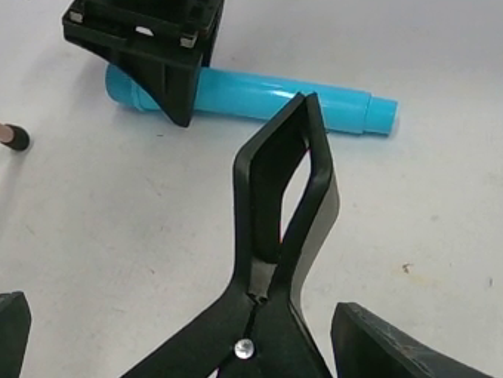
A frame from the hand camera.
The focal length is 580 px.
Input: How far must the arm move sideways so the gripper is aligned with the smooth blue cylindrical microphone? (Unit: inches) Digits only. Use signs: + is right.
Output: 0.9
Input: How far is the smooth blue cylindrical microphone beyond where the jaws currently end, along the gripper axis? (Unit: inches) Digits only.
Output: 11.7
